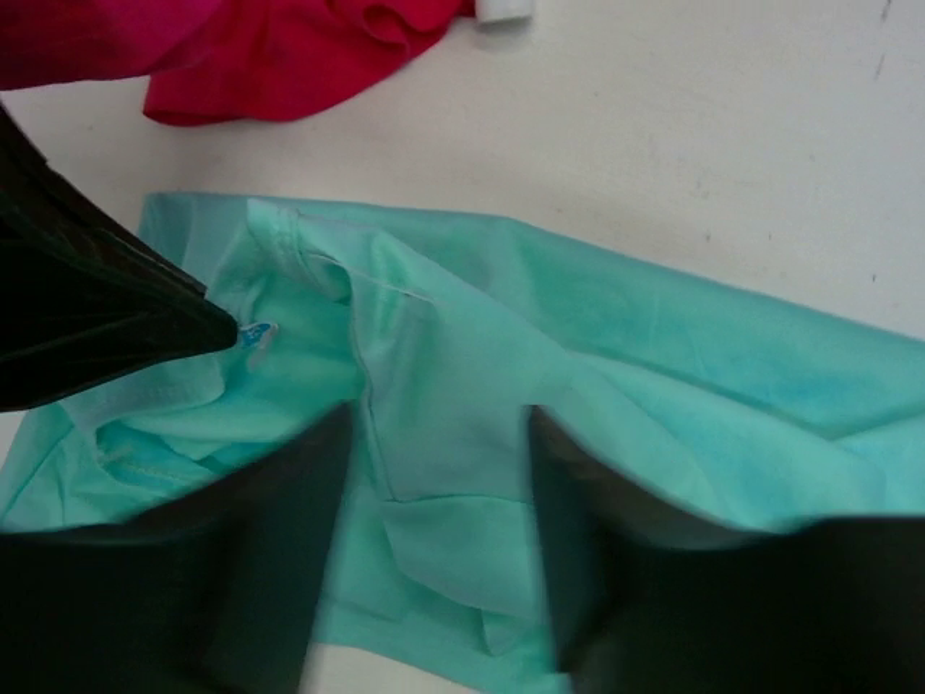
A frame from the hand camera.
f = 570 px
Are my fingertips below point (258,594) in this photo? No.
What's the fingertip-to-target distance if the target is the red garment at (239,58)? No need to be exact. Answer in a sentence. The gap from the gripper tips to the red garment at (239,58) is around 27 cm.
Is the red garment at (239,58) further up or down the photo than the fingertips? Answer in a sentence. In the photo, the red garment at (239,58) appears further up.
